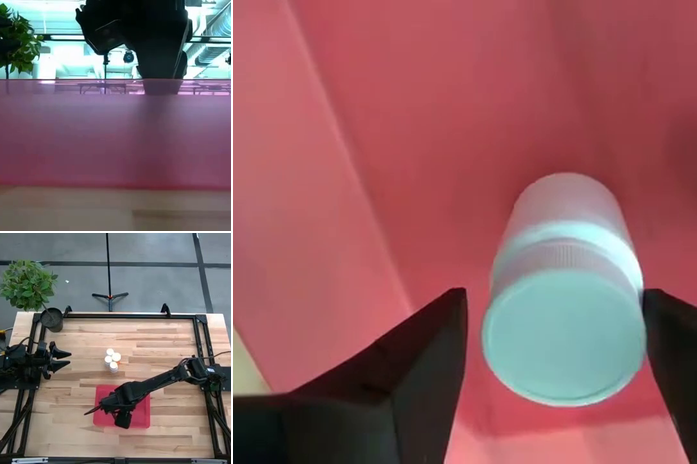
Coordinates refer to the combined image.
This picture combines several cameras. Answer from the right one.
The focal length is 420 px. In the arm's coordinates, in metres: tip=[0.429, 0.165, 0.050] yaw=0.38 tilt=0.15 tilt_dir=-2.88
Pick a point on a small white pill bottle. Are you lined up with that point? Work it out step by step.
Small white pill bottle: pixel (562, 295)
Where the gripper would land: (560, 302)
Gap right in the image ≈ 0.001 m
Gap up in the image ≈ 0.014 m
Image right, in the arm's axes = (cos(yaw), sin(yaw)) = (cos(0.38), sin(0.38)) = (0.929, 0.371)
Image up, in the arm's axes = (-sin(yaw), cos(yaw)) = (-0.371, 0.929)
Move = gap right × image right + gap up × image up = 0.001 × (0.929, 0.371) + 0.014 × (-0.371, 0.929) = (-0.004, 0.013) m
New position = tip + move = (0.429, 0.165) + (-0.004, 0.013) = (0.425, 0.178) m
Distance to move = √((-0.004)² + 0.013²) = 0.014 m
Lined up (within 0.02 m)? 0.014 < 0.02, so yes
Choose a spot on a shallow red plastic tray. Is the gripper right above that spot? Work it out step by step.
Shallow red plastic tray: pixel (398, 116)
Where the gripper would land: (560, 302)
Gap right in the image ≈ -0.061 m
Gap up in the image ≈ 0.043 m
Image right, in the arm's axes = (cos(yaw), sin(yaw)) = (cos(0.38), sin(0.38)) = (0.929, 0.371)
Image up, in the arm's axes = (-sin(yaw), cos(yaw)) = (-0.371, 0.929)
Move = gap right × image right + gap up × image up = -0.061 × (0.929, 0.371) + 0.043 × (-0.371, 0.929) = (-0.073, 0.017) m
New position = tip + move = (0.429, 0.165) + (-0.073, 0.017) = (0.356, 0.182) m
Distance to move = √((-0.073)² + 0.017²) = 0.075 m
Lined up (within 0.02 m)? 0.075 ≥ 0.02, so no
